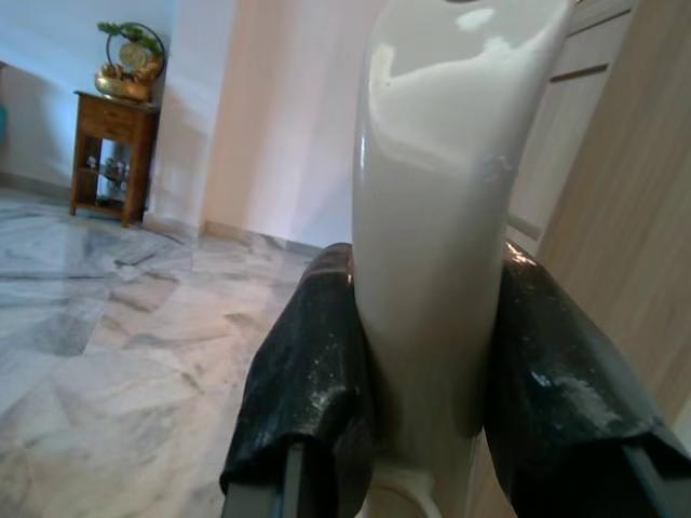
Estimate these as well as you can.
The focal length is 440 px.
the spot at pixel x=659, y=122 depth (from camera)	808 mm
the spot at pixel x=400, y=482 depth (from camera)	68 mm
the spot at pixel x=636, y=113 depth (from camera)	808 mm
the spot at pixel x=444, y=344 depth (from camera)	61 mm
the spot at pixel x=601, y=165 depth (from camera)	825 mm
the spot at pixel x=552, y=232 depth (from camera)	855 mm
